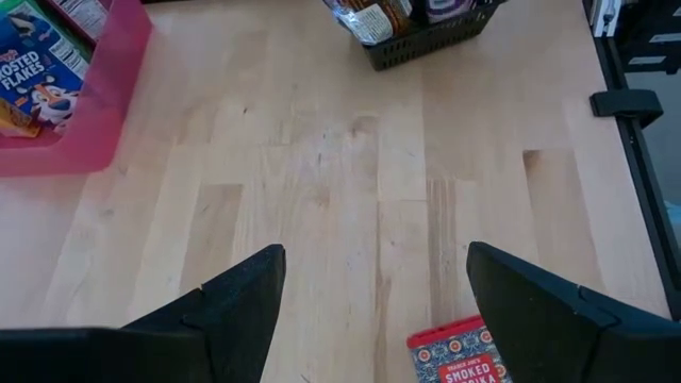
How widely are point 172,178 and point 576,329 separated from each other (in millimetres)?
386

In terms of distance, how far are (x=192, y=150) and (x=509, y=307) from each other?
1.221ft

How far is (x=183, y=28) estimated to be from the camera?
1.508ft

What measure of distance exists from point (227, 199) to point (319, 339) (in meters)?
0.166

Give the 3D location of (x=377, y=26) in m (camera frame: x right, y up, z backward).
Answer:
(0.034, 0.172, -0.350)

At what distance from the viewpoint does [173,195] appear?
0.363 meters

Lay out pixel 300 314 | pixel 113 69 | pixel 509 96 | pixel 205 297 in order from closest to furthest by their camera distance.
pixel 205 297 < pixel 300 314 < pixel 509 96 < pixel 113 69

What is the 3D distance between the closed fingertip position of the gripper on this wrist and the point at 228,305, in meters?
0.054

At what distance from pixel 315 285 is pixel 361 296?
4.2 cm

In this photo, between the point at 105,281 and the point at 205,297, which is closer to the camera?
the point at 205,297

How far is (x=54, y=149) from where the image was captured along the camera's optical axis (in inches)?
13.08

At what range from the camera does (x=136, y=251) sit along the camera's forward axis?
344 mm

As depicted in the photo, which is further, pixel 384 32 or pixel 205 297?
pixel 384 32

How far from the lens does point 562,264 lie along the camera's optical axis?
289mm

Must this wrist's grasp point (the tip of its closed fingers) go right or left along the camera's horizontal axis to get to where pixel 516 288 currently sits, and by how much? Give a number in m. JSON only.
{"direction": "right", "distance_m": 0.031}

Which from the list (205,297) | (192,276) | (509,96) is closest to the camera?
(205,297)

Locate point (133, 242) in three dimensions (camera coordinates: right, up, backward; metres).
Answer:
(-0.214, -0.048, -0.349)

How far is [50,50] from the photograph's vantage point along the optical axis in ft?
1.111

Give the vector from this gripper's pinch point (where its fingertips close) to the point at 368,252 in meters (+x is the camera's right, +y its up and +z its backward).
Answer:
(0.013, -0.033, -0.205)

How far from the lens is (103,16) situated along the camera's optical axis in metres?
0.387

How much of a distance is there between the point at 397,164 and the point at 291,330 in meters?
0.184

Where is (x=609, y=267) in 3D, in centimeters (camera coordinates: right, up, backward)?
(22.1, -6.0, -28.3)

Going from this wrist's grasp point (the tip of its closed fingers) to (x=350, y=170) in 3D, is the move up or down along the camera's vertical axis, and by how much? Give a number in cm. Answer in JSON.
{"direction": "up", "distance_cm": 4.4}

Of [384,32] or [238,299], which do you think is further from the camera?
[384,32]

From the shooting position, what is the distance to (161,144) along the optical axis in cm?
39.1

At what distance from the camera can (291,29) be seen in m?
0.433

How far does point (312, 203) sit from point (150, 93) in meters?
0.261
